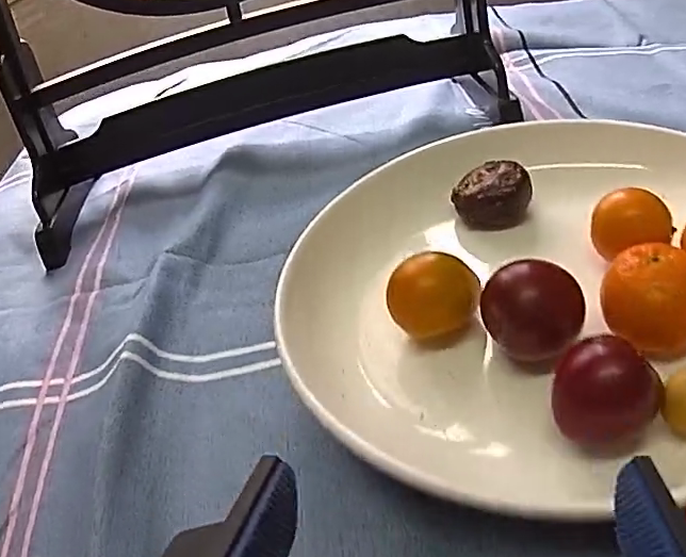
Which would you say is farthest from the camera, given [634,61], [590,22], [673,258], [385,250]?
[590,22]

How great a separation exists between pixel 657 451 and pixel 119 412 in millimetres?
220

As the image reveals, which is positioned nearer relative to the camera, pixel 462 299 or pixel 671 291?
pixel 671 291

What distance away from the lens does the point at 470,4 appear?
17.46 inches

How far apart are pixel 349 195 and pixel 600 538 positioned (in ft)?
0.693

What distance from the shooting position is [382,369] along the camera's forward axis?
0.270m

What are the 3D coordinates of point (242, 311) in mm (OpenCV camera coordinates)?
(-53, 17, 341)

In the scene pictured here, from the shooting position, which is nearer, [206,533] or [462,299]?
[206,533]

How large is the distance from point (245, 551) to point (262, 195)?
36.0 cm

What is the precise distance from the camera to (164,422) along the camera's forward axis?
28.2 centimetres

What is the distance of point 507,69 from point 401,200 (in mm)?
257

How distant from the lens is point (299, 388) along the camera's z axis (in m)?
0.234

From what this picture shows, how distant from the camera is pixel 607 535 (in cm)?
19.2

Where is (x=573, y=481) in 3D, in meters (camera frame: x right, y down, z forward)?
(0.077, 0.070, 0.206)

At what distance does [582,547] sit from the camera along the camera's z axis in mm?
191

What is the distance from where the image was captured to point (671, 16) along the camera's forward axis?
1.911 feet

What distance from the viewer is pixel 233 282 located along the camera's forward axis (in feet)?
1.197

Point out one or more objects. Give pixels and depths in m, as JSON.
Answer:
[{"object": "smaller orange-yellow fruit", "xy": [431, 294], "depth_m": 0.262}, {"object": "wrinkled dark fruit", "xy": [492, 194], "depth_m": 0.325}]
